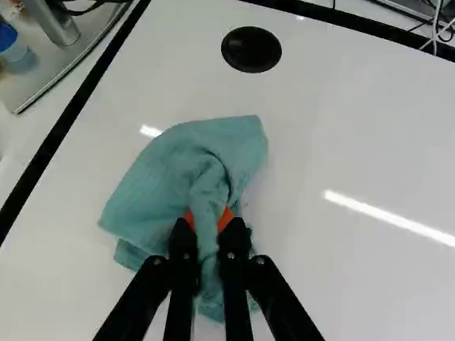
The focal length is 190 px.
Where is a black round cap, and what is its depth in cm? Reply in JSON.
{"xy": [251, 49], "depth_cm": 28.0}
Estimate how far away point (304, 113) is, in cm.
25.2
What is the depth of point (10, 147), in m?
0.299
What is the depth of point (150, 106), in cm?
25.6
